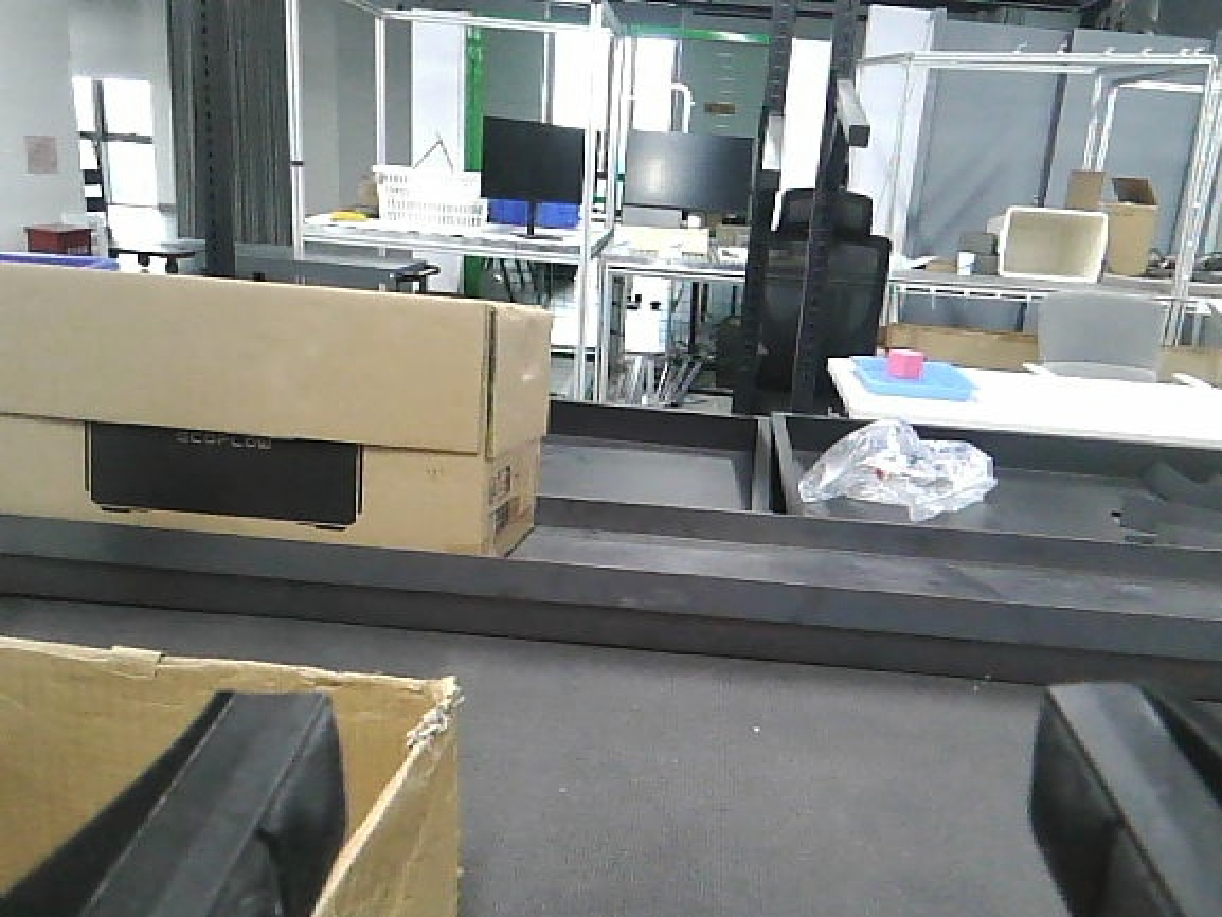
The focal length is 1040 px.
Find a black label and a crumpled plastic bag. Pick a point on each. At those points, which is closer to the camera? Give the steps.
Black label: pixel (225, 477), depth ≈ 94.7 cm
Crumpled plastic bag: pixel (901, 469), depth ≈ 168.2 cm
Depths: 94.7 < 168.2
Answer: black label
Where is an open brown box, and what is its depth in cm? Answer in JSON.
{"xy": [392, 850], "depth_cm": 39.7}
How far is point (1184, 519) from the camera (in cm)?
160.2
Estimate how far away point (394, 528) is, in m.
0.95
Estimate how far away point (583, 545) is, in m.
1.11
